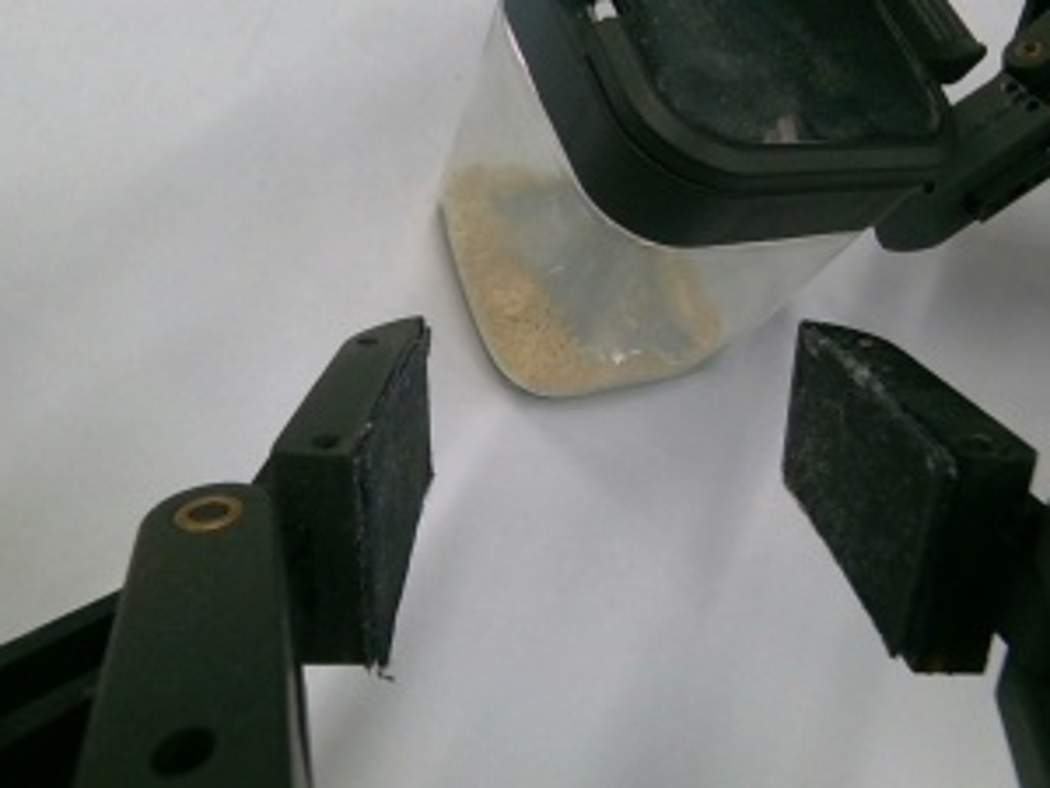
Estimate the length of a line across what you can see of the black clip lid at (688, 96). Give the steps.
True size ≈ 7.6 cm
Edge pixels: (540, 96), (943, 96)
Size in pixels = 943 - 540 = 403 px
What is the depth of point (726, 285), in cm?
16.2
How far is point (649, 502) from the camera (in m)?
0.185
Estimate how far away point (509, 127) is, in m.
0.157
